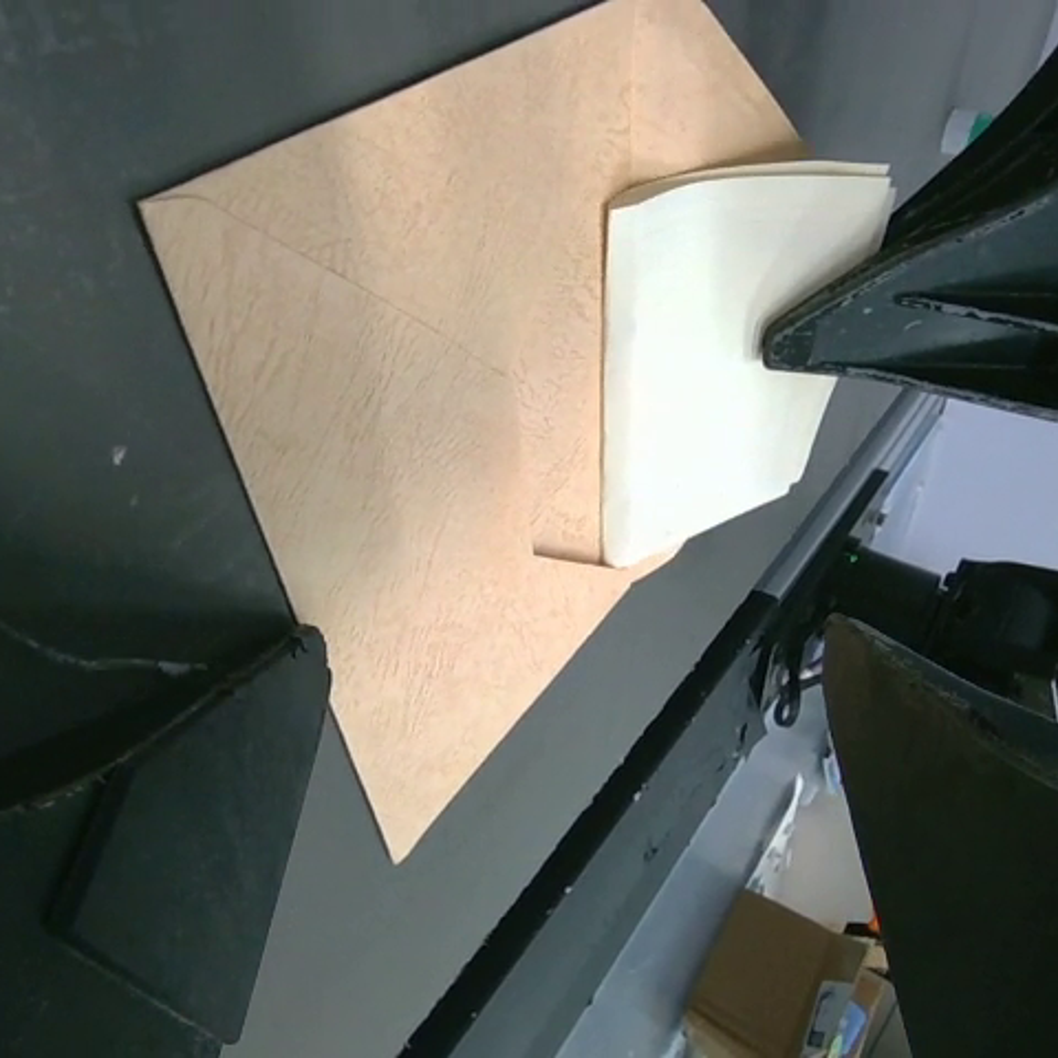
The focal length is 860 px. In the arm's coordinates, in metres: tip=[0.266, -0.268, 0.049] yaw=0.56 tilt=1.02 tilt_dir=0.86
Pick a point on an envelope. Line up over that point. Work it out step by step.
Envelope: pixel (382, 276)
Where the gripper would land: (401, 566)
Error right in the picture ≈ 0.003 m
Error up in the picture ≈ 0.057 m
Picture right, in the arm's axes = (cos(yaw), sin(yaw)) = (cos(0.56), sin(0.56)) = (0.847, 0.531)
Picture up, in the arm's axes = (-sin(yaw), cos(yaw)) = (-0.531, 0.847)
Move = error right · picture right + error up · picture up = 0.003 · (0.847, 0.531) + 0.057 · (-0.531, 0.847) = (-0.028, 0.050) m
Goal = tip + move = (0.266, -0.268) + (-0.028, 0.050) = (0.238, -0.218) m
Length of the move = √((-0.028)² + 0.050²) = 0.057 m
Lined up already (within 0.02 m)? 0.057 ≥ 0.02, so no
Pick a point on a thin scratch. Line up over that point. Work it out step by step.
Thin scratch: pixel (14, 633)
Where the gripper would land: (401, 566)
Error right in the picture ≈ -0.065 m
Error up in the picture ≈ 0.032 m, ignoring height (the point only appears below the landing spot because of the viewpoint)
Picture right, in the arm's axes = (cos(yaw), sin(yaw)) = (cos(0.56), sin(0.56)) = (0.847, 0.531)
Picture up, in the arm's axes = (-sin(yaw), cos(yaw)) = (-0.531, 0.847)
Move = error right · picture right + error up · picture up = -0.065 · (0.847, 0.531) + 0.032 · (-0.531, 0.847) = (-0.072, -0.007) m
Goal = tip + move = (0.266, -0.268) + (-0.072, -0.007) = (0.194, -0.275) m
Length of the move = √((-0.072)² + (-0.007)²) = 0.072 m
Lined up already (within 0.02 m)? 0.072 ≥ 0.02, so no
